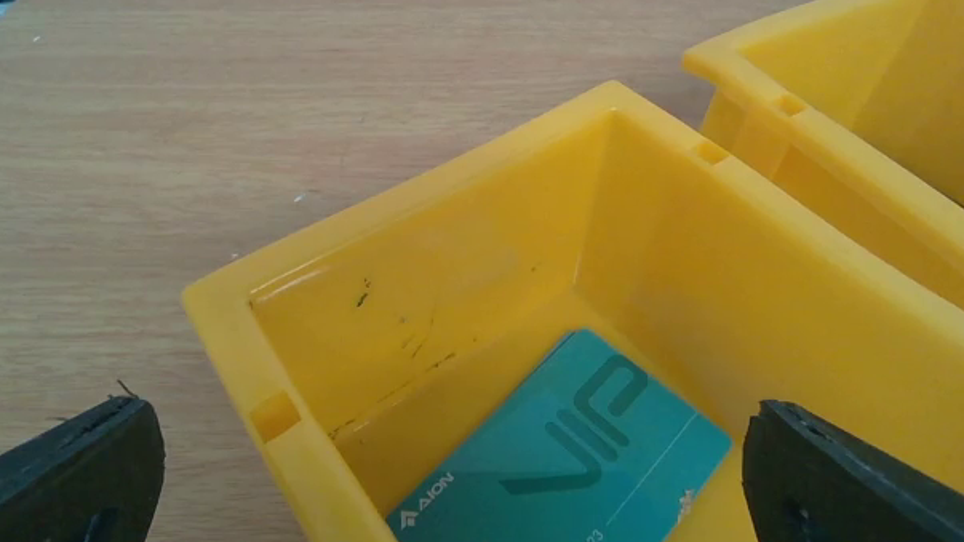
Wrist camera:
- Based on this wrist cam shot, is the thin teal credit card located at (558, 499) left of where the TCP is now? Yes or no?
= no
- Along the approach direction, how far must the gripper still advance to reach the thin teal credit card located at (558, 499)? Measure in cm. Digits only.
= 4.4
